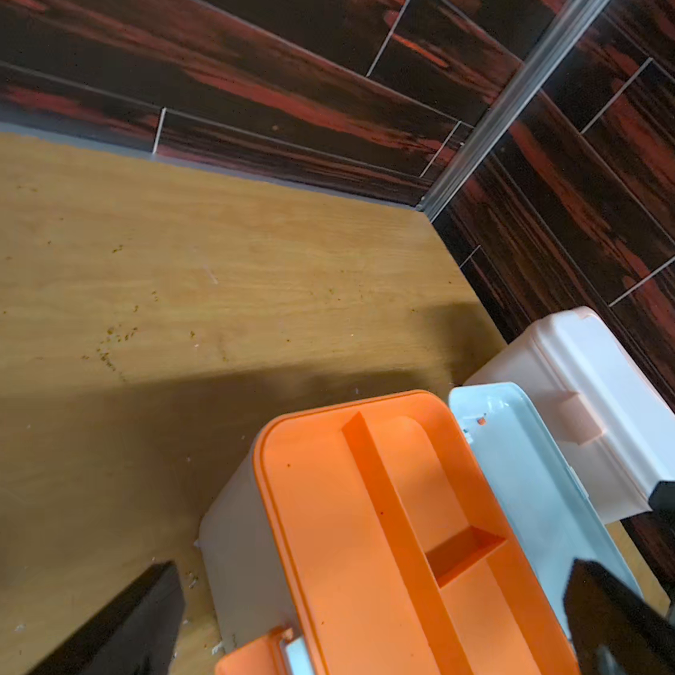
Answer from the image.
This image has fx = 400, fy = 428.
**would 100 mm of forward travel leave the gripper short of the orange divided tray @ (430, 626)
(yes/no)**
No

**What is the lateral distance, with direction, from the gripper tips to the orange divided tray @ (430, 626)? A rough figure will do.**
3 cm to the right

